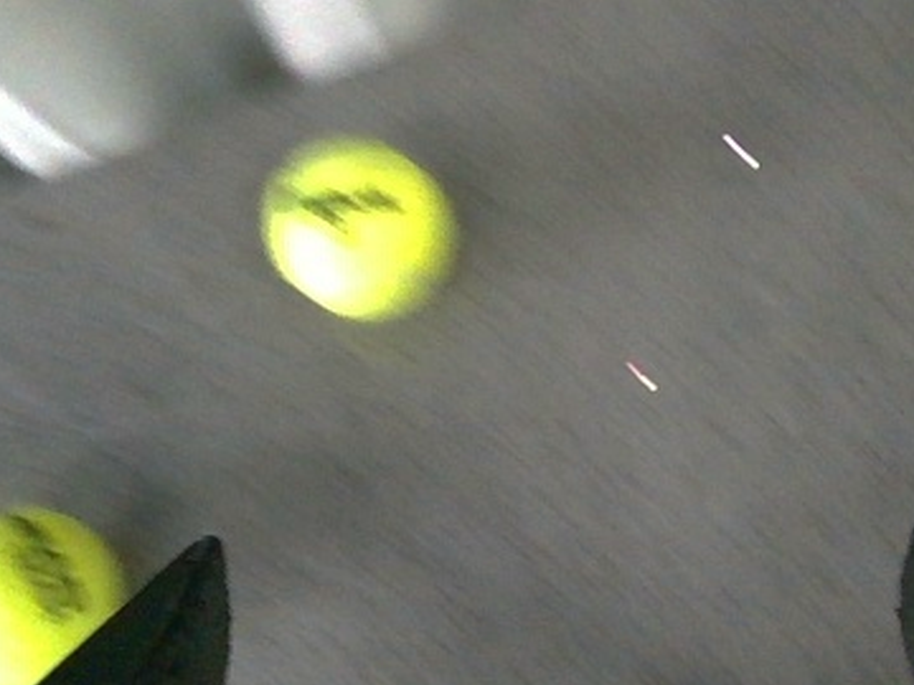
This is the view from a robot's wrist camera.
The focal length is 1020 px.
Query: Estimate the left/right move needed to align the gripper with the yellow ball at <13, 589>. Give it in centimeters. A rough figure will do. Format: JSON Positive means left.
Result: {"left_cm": 16}
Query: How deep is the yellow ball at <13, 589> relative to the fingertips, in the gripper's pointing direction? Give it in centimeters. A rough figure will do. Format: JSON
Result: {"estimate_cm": 18}
